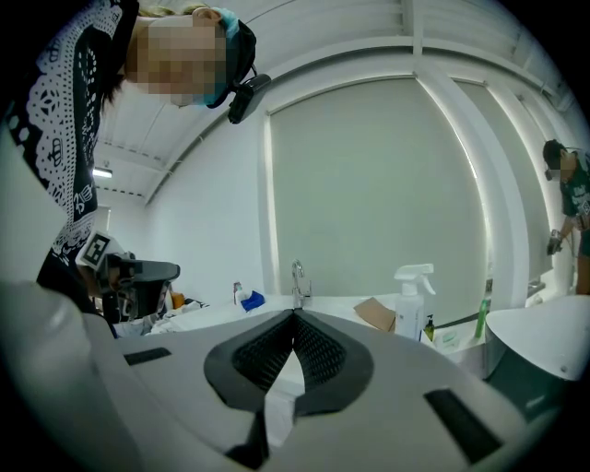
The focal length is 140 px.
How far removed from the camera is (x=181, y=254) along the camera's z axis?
1.436 metres

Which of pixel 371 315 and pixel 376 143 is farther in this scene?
pixel 376 143

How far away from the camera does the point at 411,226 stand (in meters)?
0.700

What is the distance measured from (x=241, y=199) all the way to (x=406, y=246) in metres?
1.193

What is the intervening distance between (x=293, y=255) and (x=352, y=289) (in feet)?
1.523

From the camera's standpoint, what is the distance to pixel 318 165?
95.7cm

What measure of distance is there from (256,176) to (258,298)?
2.831ft

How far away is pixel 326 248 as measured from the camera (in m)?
0.908

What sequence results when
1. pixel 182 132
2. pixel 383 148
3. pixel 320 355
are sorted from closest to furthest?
pixel 320 355
pixel 383 148
pixel 182 132

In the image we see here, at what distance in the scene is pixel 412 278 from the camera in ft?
0.722

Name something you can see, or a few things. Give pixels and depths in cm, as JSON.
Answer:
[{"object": "white spray bottle", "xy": [412, 300], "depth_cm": 21.3}]

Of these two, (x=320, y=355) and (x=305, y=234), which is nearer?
(x=320, y=355)

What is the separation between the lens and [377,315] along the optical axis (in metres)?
0.470

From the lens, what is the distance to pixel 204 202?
125.5cm

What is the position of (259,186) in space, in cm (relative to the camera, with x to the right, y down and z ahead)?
(-26.2, -40.1, 97.7)

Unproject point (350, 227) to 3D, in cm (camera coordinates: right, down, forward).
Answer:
(36.2, -8.4, 85.3)

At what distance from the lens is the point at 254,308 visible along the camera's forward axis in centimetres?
76.2

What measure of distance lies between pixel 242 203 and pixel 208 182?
65.4 cm
